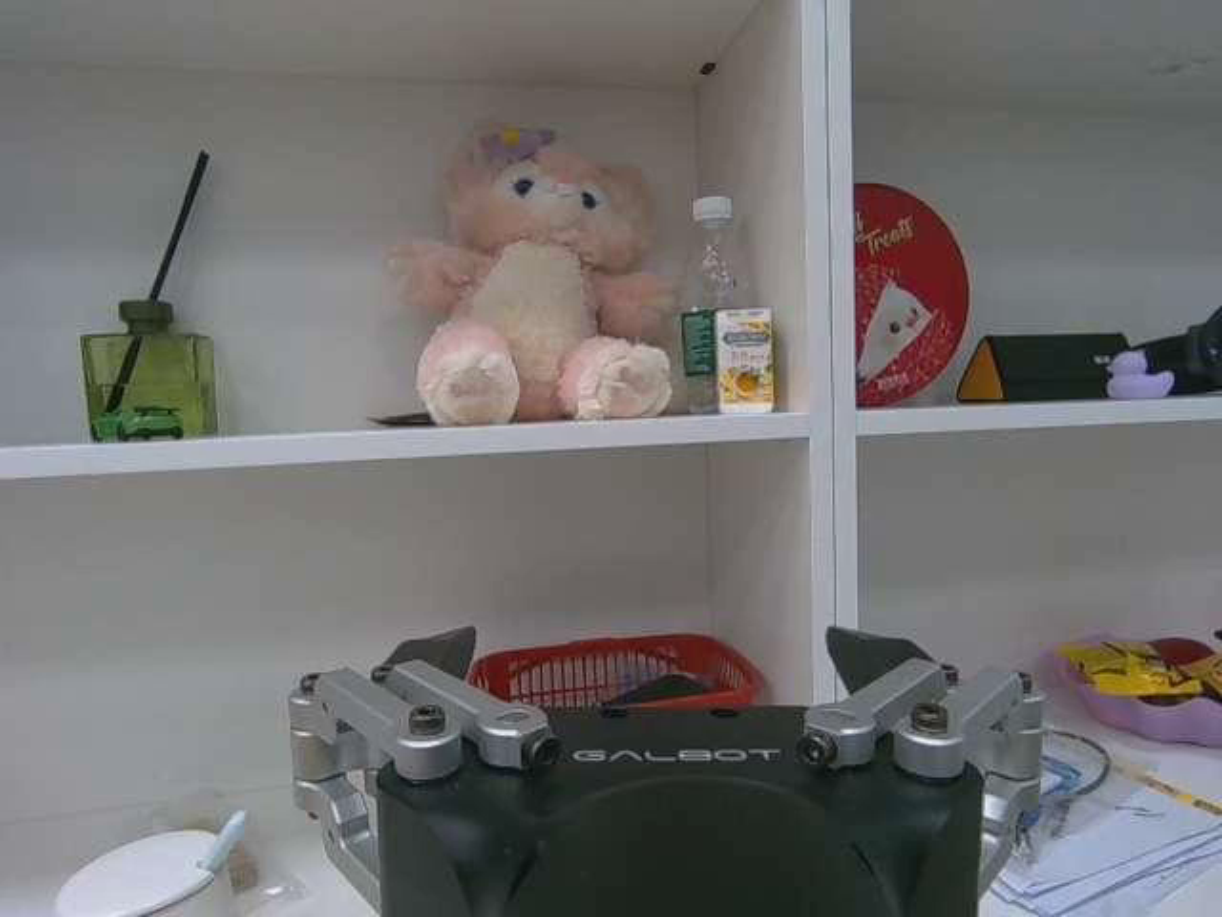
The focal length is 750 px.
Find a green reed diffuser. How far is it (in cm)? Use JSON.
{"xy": [149, 377], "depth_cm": 63.8}
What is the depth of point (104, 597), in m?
0.68
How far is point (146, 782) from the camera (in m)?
0.70
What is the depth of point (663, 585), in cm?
78.9
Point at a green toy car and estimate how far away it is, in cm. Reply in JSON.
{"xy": [125, 425], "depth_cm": 49.6}
